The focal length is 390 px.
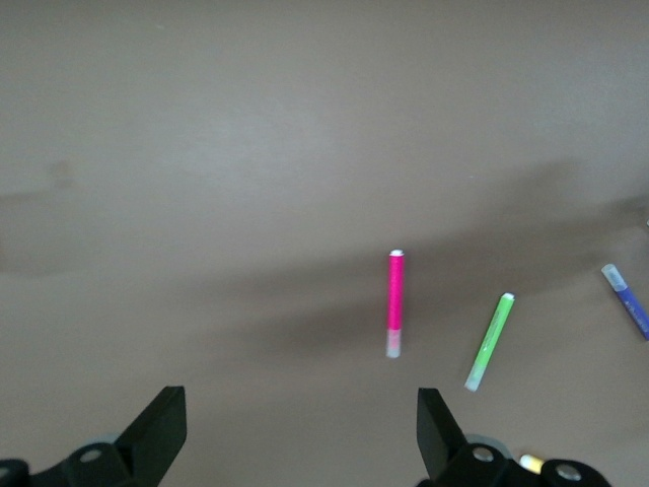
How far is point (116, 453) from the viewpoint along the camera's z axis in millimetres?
106

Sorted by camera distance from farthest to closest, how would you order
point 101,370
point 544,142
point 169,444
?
point 544,142 > point 101,370 > point 169,444

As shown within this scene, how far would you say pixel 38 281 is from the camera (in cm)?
43.1

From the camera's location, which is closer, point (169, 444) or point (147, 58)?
point (169, 444)

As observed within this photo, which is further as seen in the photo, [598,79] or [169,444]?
[598,79]

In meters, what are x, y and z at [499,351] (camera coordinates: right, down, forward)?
(0.225, 0.135, 0.511)

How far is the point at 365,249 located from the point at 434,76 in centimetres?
21.6

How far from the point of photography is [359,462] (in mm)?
506

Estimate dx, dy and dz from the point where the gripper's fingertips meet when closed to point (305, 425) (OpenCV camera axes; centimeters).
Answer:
(-1.7, 16.1, 32.7)

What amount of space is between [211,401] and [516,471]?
0.434 metres

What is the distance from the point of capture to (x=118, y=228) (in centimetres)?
43.5

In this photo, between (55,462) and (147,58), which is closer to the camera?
(147,58)

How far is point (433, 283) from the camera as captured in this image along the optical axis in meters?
0.488

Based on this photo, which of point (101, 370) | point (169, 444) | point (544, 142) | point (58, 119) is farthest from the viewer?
point (544, 142)

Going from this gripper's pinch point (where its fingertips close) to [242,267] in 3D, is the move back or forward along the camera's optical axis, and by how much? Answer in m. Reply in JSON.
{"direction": "forward", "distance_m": 0.293}

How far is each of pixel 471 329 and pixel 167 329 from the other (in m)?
0.373

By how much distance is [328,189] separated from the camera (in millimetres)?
457

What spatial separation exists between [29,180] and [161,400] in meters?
0.404

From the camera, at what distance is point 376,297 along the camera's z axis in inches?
18.97

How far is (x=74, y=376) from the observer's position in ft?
1.473

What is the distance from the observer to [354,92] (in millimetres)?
446

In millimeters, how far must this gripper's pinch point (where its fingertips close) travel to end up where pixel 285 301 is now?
307

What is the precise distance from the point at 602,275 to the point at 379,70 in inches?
15.49

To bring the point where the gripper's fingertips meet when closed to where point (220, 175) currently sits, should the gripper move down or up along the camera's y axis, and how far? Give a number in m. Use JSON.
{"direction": "up", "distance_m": 0.144}

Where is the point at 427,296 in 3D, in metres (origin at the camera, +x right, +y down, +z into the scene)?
(0.124, 0.061, 0.490)

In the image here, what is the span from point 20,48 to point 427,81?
1.423 ft

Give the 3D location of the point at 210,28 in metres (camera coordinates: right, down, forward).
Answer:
(-0.126, -0.235, 0.419)
